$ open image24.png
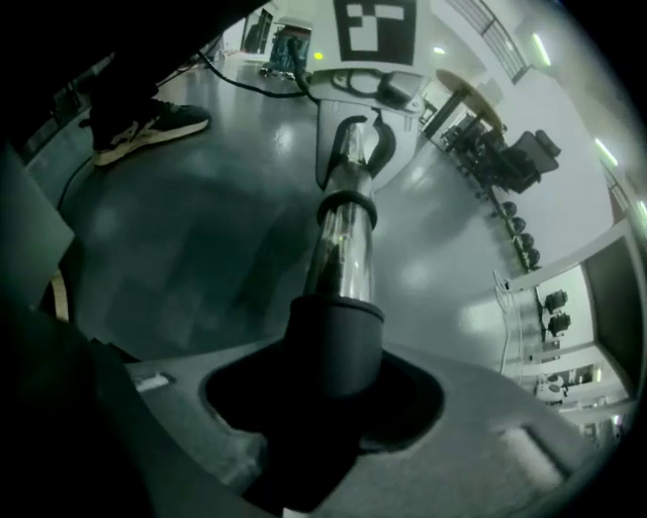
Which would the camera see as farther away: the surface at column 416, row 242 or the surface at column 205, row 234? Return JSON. {"estimate": "surface at column 416, row 242"}
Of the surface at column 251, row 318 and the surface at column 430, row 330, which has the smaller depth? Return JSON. {"estimate": "surface at column 251, row 318"}
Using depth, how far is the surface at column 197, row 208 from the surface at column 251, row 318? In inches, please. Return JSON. {"estimate_in": 6.7}
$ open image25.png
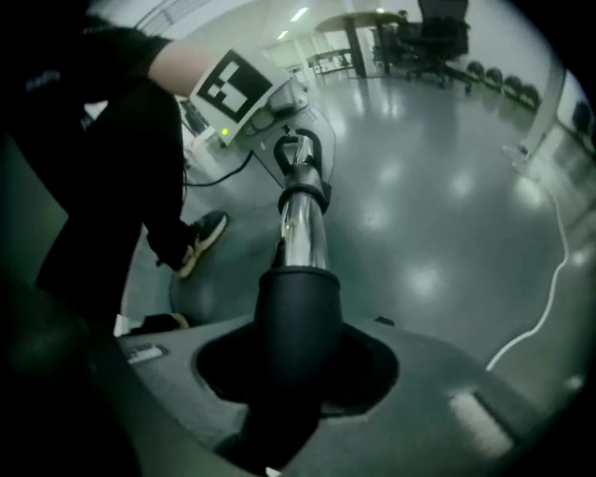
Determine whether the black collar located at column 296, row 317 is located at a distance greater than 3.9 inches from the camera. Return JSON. {"estimate": false}
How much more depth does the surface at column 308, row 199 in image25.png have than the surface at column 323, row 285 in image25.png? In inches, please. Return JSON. {"estimate_in": 1.7}
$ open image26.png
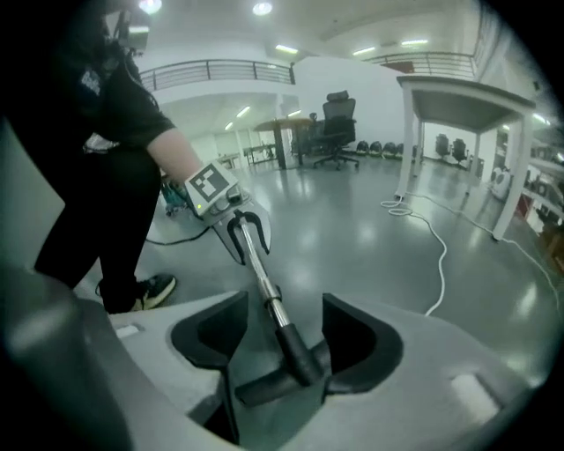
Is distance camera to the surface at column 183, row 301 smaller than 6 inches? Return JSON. {"estimate": false}
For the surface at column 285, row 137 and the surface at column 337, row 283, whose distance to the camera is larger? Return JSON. {"estimate": "surface at column 285, row 137"}
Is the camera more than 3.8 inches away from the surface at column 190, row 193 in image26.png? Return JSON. {"estimate": true}
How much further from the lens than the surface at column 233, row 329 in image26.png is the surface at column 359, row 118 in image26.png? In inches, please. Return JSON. {"estimate_in": 107.4}
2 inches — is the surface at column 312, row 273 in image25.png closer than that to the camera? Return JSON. {"estimate": false}
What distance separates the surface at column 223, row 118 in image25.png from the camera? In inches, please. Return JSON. {"estimate_in": 4.2}
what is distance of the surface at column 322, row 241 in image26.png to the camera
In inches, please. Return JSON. {"estimate_in": 20.2}
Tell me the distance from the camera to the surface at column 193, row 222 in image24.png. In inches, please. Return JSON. {"estimate_in": 6.5}
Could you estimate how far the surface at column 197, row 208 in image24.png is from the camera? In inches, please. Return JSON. {"estimate_in": 6.8}
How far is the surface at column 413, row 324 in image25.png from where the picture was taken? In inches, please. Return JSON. {"estimate_in": 6.8}
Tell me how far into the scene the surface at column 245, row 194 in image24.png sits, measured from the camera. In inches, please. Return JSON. {"estimate_in": 8.1}
